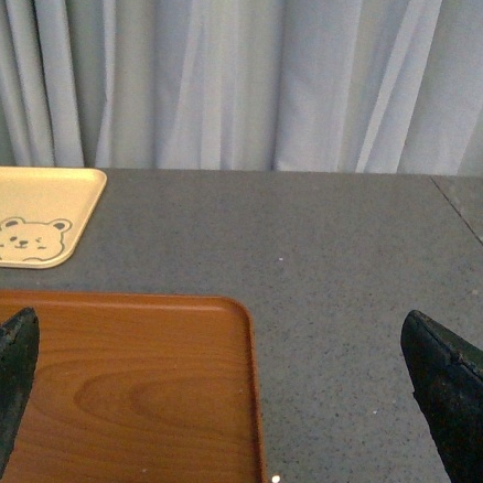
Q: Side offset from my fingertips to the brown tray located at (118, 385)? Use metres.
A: left 0.063 m
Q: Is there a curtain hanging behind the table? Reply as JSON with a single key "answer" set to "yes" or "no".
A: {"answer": "yes"}
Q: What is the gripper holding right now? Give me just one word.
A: Nothing
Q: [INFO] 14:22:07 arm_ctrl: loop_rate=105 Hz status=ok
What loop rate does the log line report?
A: The log line reports a loop rate of 105 Hz.
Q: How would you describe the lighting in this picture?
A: Soft and fairly even
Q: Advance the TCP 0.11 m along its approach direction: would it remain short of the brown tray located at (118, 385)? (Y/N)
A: Y
